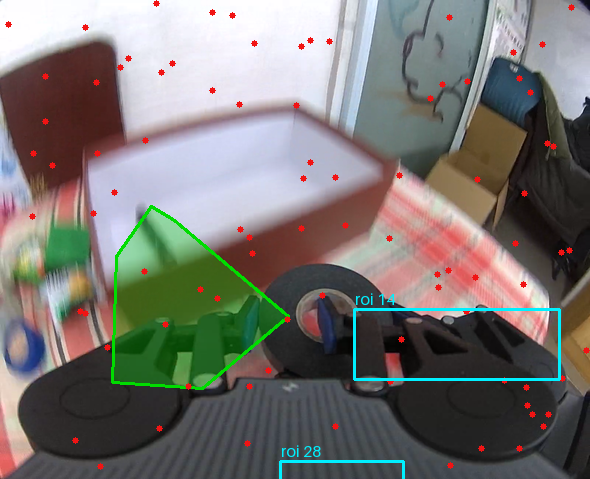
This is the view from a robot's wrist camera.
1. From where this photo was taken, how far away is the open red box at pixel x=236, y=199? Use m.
about 0.354 metres
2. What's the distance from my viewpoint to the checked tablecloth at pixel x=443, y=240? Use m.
about 0.331 metres
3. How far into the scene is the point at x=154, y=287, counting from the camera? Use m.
about 0.153 metres
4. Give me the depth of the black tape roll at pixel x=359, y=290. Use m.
about 0.158 metres
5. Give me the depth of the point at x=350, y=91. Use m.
about 0.607 metres
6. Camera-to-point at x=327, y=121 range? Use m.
about 0.331 metres
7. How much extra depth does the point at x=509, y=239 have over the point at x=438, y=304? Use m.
about 0.905 metres
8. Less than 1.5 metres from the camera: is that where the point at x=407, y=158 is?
yes
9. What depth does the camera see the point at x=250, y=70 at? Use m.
about 0.472 metres
